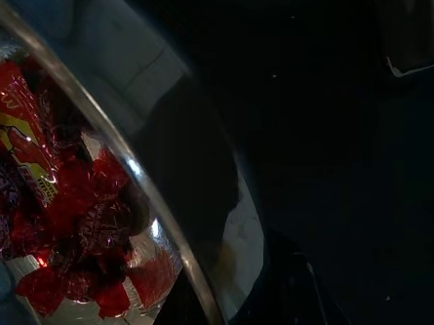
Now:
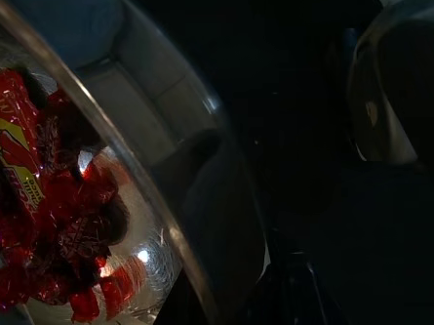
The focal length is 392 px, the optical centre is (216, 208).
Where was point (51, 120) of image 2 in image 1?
moved
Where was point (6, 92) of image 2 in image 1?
moved
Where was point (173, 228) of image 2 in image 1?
moved
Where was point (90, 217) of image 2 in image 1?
moved
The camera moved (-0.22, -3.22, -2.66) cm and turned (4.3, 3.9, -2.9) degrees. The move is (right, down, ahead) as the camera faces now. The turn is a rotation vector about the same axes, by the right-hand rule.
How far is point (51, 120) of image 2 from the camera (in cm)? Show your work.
Same point in image 1: it moved, so can't triangulate
Depth ≈ 13.3 cm
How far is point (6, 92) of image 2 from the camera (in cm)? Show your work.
Same point in image 1: it moved, so can't triangulate
Depth ≈ 13.2 cm
